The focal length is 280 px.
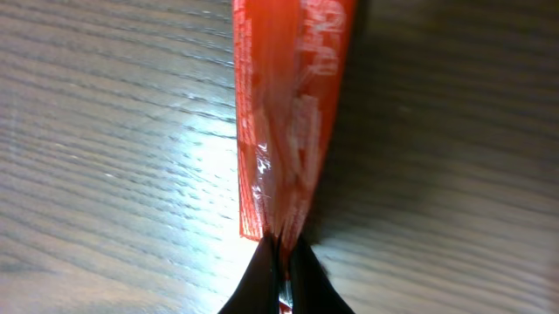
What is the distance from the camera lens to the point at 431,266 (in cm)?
9.6

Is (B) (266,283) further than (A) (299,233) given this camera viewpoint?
No

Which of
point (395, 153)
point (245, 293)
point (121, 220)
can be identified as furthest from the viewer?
point (121, 220)

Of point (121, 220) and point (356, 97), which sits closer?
point (356, 97)

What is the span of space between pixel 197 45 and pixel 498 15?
7.6 centimetres

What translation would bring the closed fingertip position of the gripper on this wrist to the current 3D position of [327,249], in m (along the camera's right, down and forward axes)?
(0.018, -0.002, 0.004)

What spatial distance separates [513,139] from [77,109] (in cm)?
13.2

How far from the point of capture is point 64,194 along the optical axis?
106 millimetres

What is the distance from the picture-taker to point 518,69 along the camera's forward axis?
0.232 ft

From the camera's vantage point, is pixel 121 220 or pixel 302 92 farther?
pixel 121 220

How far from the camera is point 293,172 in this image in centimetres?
8.4

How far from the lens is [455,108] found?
7.6 centimetres

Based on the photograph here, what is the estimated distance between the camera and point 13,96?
0.307ft

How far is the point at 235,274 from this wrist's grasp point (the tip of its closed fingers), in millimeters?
24

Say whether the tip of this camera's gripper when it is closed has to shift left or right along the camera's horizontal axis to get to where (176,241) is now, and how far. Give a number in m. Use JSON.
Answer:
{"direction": "left", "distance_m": 0.038}

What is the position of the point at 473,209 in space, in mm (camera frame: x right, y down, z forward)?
(60, 17, 86)

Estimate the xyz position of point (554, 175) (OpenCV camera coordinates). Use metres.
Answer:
(0.078, 0.006, 0.079)

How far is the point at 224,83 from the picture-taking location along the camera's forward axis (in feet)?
0.270

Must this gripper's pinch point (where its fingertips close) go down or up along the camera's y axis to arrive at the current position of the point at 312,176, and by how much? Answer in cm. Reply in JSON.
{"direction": "up", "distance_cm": 2.9}

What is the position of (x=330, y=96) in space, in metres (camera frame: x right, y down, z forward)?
(0.014, -0.016, 0.076)

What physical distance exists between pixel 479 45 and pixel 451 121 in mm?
20

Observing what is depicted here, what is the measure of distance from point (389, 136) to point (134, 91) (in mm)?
78

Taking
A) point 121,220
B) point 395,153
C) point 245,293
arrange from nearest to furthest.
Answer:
point 245,293 → point 395,153 → point 121,220

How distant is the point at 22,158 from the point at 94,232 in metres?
0.037

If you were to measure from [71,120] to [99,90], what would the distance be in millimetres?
17

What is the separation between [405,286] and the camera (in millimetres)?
100

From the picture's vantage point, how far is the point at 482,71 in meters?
0.072
